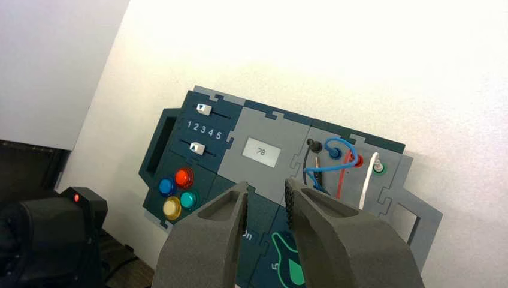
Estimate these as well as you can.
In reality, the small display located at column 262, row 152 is 2.5 centimeters wide.
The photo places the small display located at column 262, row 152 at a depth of 32.1 centimeters.
